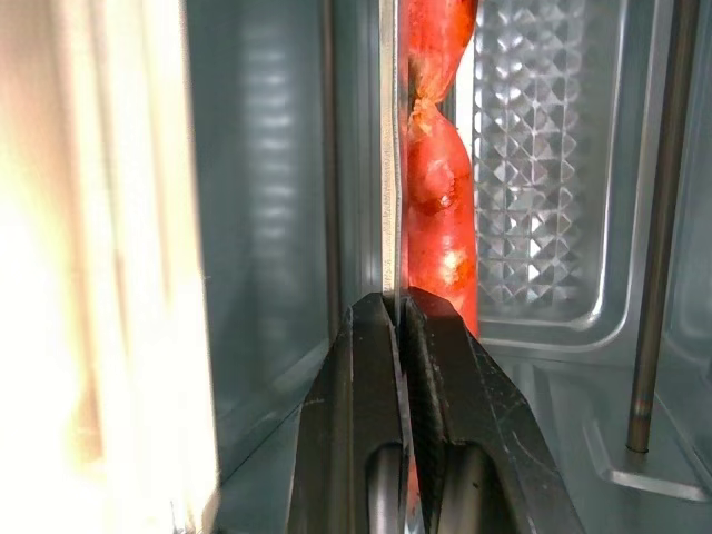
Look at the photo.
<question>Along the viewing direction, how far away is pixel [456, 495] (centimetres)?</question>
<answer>5.9 cm</answer>
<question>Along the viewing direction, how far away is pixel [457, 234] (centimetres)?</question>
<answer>11.7 cm</answer>
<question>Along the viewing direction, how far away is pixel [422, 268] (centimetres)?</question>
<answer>11.7 cm</answer>
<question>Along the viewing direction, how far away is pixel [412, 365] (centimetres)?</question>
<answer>7.5 cm</answer>
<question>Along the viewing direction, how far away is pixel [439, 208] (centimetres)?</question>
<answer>11.3 cm</answer>
